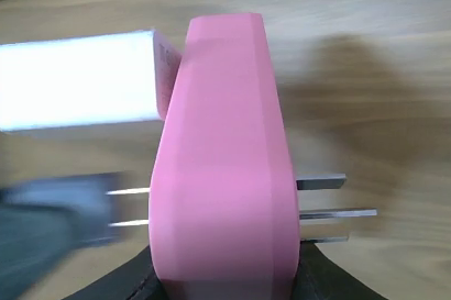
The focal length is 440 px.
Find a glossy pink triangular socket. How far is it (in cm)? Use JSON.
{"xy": [222, 203], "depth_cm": 9.5}
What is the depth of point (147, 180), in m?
0.326
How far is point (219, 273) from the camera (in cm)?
9.7
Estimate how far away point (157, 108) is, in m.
0.131
